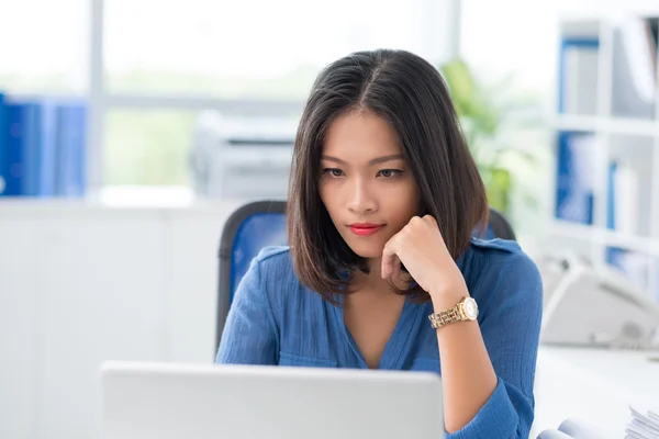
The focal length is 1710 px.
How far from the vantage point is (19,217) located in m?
6.14

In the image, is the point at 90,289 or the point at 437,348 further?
the point at 90,289

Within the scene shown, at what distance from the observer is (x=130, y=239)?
6263 millimetres

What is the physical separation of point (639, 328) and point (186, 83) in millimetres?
3945

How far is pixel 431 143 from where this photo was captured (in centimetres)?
249

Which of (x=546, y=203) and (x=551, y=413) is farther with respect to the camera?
(x=546, y=203)

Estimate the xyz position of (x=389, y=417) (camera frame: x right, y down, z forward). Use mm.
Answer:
(51, 170, 1462)

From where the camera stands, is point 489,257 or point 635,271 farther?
point 635,271

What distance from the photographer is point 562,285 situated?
11.9ft

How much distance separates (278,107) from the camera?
7327mm

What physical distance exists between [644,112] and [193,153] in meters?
1.93

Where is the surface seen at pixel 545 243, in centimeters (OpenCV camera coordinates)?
(87, 9, 685)

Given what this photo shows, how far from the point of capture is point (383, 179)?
251cm

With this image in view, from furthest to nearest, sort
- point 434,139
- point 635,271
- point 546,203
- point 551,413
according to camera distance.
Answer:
point 546,203
point 635,271
point 551,413
point 434,139

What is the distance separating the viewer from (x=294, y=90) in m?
7.39

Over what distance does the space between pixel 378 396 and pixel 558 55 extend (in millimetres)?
5048

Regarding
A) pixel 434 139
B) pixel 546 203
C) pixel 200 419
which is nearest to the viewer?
pixel 200 419

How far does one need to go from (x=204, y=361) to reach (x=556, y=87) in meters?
1.70

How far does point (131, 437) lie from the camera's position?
4.93ft

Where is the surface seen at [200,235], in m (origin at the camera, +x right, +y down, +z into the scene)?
(-0.48, 0.06, 6.33)

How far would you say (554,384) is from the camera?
321 centimetres

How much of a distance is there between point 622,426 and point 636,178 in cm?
289

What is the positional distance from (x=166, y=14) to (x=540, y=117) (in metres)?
1.67
